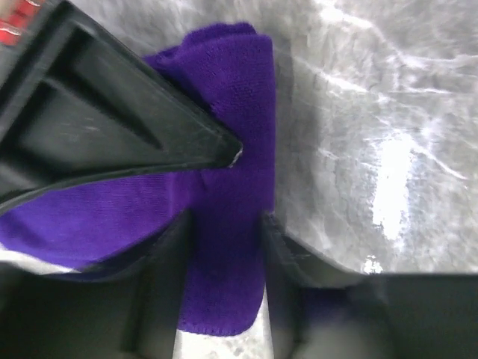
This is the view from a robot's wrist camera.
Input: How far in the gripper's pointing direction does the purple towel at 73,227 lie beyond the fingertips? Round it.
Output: 3cm.
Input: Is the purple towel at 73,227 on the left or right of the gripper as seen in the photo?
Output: Left.
